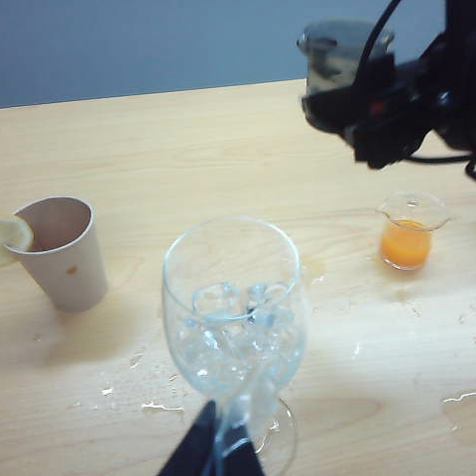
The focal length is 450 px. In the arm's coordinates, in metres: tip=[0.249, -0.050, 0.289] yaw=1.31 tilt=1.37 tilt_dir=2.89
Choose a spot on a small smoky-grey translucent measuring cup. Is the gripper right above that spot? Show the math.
Small smoky-grey translucent measuring cup: pixel (340, 59)
Going straight down, the gripper lands: below the image
Offset right in the image: about 0.056 m
Offset up in the image: about 0.253 m
Image right, in the arm's axes = (cos(yaw), sin(yaw)) = (cos(1.31), sin(1.31)) = (0.258, 0.966)
Image up, in the arm's axes = (-sin(yaw), cos(yaw)) = (-0.966, 0.258)
Move = offset right * image right + offset up * image up = 0.056 * (0.258, 0.966) + 0.253 * (-0.966, 0.258) = (-0.230, 0.119) m
Target = tip + move = (0.249, -0.050) + (-0.230, 0.119) = (0.019, 0.069) m
Length of the move = sqrt((-0.230)^2 + 0.119^2) = 0.259 m
Lined up (within 0.02 m)? 0.259 >= 0.02, so no
